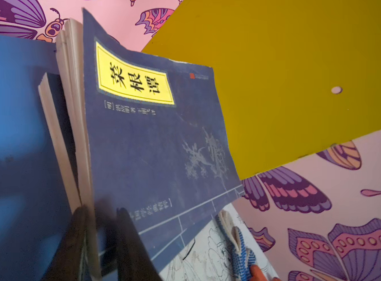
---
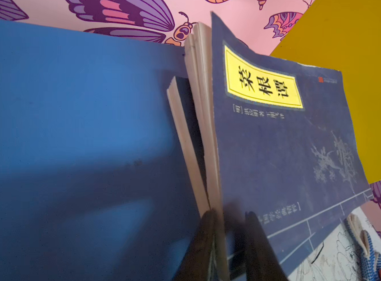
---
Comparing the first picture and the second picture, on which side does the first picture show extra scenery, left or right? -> right
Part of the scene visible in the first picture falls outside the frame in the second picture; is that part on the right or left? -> right
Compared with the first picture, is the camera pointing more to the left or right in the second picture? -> left
